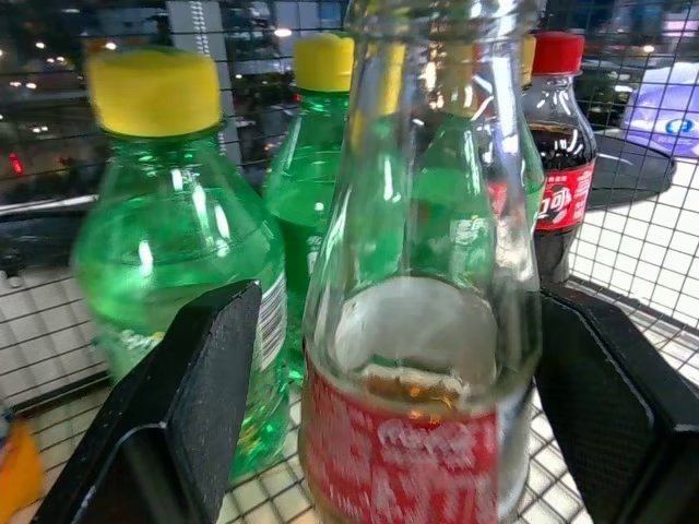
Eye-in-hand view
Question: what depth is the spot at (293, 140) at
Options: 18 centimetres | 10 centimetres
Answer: 18 centimetres

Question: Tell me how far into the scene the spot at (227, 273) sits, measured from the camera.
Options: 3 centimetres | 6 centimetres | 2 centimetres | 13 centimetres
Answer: 13 centimetres

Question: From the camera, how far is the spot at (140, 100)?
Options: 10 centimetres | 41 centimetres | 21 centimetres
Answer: 10 centimetres

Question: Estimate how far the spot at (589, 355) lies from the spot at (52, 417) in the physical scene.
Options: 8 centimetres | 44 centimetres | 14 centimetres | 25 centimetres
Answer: 25 centimetres

